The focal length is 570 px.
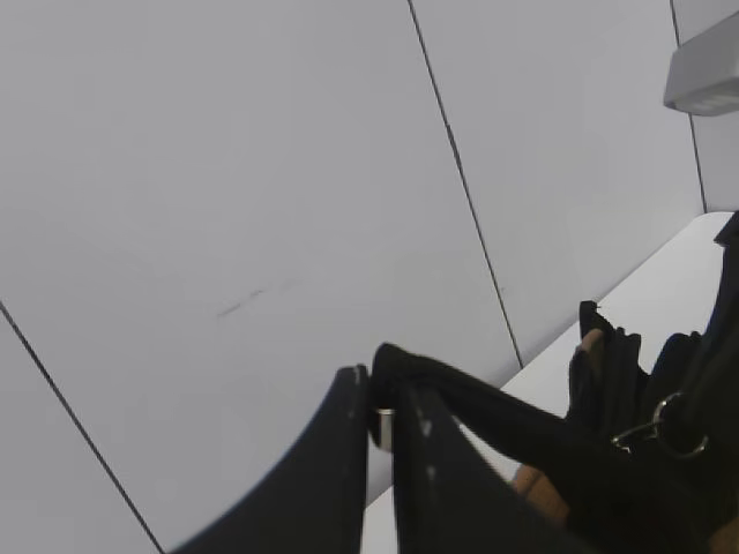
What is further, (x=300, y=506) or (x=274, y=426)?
(x=274, y=426)

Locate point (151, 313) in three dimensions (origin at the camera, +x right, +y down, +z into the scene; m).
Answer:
(-0.162, 0.041, 0.424)

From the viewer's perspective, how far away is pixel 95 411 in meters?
0.412

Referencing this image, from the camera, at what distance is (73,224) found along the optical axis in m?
0.387

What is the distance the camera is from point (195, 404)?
1.488 ft

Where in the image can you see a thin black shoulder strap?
(485, 405)

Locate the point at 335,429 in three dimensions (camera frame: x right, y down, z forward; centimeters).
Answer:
(-0.5, 2.7, 9.0)

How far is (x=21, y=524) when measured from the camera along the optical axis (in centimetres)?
39.2

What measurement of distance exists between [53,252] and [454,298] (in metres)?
0.365

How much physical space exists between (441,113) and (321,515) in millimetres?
509

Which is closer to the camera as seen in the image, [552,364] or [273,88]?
[273,88]

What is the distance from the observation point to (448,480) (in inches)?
3.03

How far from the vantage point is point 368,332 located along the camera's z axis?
536mm

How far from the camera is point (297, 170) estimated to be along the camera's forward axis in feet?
1.541

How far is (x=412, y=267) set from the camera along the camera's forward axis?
553 mm

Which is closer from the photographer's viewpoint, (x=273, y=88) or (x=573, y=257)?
(x=273, y=88)

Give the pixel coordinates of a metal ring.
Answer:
[676,428]

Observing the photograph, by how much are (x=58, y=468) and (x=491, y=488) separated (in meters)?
0.419

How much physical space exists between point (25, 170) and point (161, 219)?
89 mm
